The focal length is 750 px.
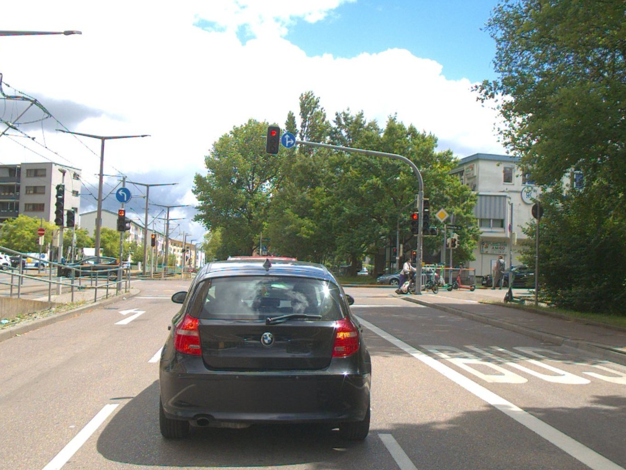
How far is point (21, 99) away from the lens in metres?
28.6

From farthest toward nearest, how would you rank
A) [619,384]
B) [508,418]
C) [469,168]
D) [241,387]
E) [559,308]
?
[469,168], [559,308], [619,384], [508,418], [241,387]

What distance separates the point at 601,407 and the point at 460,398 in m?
1.41

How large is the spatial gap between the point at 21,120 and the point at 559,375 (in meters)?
24.5

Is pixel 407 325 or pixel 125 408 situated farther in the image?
pixel 407 325

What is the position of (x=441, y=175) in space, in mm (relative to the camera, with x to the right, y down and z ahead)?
(9874, -4339, 58003)

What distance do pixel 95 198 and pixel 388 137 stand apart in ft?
79.0

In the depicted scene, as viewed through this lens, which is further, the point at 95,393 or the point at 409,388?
the point at 409,388

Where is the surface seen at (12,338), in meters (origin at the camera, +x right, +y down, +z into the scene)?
(-5.11, 1.68, 12.46)

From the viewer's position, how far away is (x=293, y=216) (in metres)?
65.1

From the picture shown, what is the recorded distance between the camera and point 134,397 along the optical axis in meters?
7.69

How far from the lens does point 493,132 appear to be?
2293 centimetres

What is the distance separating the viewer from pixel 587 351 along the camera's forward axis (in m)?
12.7

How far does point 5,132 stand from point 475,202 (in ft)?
128

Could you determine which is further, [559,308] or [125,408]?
[559,308]

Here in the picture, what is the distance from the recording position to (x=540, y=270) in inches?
884

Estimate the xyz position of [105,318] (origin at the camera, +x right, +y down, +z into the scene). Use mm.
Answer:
(-4814, 1838, 17095)

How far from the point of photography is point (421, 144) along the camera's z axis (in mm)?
62006

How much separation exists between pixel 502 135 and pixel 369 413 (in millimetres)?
19772

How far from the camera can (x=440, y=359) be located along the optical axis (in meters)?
11.2

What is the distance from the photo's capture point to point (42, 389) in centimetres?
806

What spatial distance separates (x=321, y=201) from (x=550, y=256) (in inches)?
1720

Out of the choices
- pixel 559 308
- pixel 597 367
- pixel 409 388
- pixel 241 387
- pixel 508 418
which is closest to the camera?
pixel 241 387
